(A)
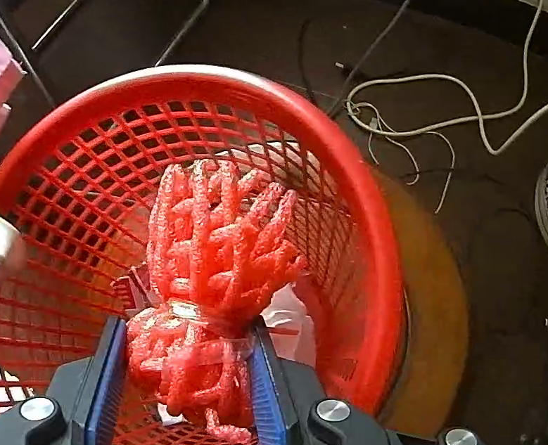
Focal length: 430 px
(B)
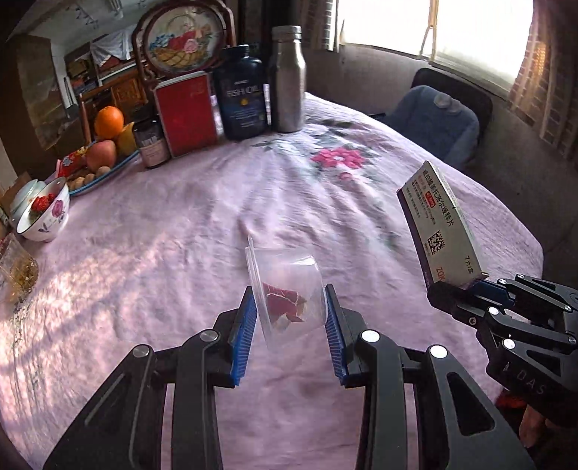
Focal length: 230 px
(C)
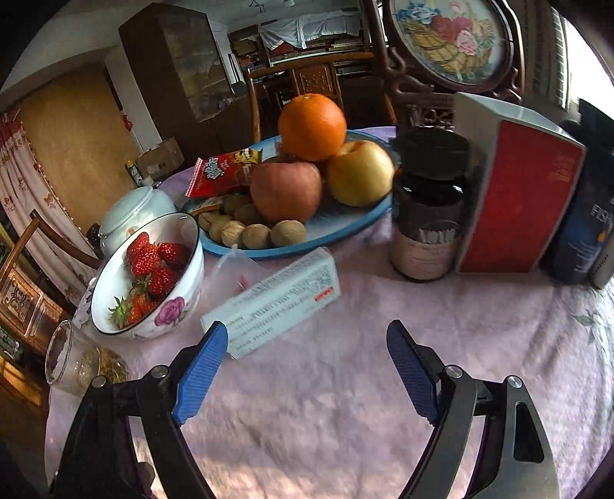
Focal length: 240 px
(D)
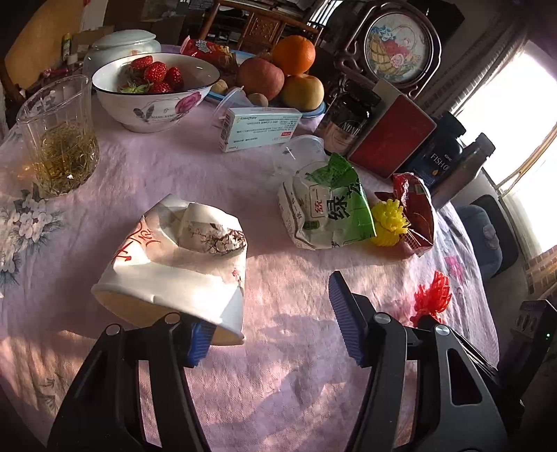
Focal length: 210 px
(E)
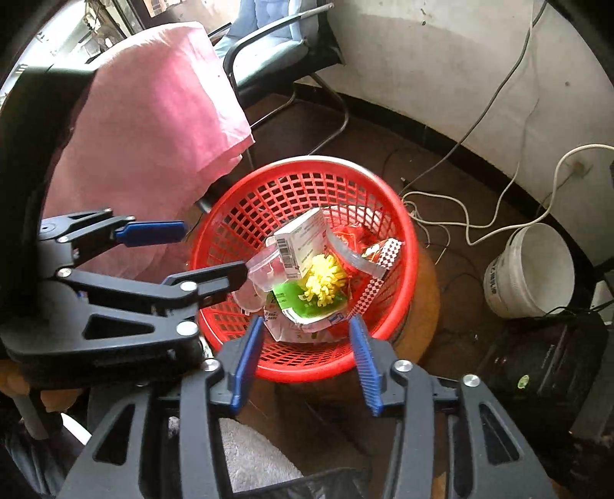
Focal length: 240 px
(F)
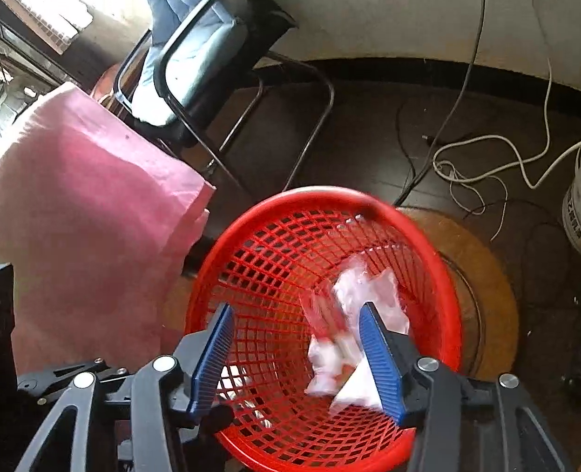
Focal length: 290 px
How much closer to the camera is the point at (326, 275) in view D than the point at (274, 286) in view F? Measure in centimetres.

6.3

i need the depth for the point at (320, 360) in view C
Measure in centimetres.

16.2

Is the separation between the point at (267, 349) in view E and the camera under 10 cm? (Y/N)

N

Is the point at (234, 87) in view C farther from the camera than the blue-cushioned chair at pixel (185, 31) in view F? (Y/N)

Y

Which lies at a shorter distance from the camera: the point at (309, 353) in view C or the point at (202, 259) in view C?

point at (309, 353) in view C

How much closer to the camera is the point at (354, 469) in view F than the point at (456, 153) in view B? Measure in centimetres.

58.2

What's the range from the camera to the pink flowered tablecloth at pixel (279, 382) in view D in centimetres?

11.6

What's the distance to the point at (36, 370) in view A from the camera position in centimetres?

18.9

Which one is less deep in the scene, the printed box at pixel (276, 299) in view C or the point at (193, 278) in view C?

printed box at pixel (276, 299) in view C

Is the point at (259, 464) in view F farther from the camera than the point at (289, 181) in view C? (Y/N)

N

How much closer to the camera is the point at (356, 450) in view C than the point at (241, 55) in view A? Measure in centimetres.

72.7

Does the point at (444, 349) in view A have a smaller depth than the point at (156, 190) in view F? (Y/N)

N

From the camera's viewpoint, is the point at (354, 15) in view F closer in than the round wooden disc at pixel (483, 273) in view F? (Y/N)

N

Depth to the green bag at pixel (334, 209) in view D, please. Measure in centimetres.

16.5

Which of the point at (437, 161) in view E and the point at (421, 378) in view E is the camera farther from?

point at (437, 161) in view E

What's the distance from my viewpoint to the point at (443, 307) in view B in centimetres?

12.3

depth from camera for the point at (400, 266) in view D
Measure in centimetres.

22.9

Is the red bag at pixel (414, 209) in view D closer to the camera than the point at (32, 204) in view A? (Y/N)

N

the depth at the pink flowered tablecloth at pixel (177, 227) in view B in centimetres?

25.7

